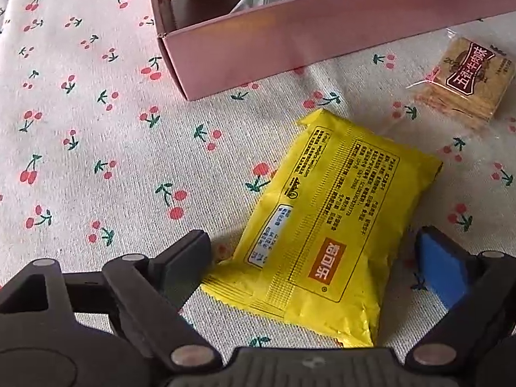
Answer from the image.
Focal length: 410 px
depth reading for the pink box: 18.7 centimetres
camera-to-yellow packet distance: 13.6 centimetres
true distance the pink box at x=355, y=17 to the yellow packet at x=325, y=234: 10.4 centimetres
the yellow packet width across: 5.2 centimetres
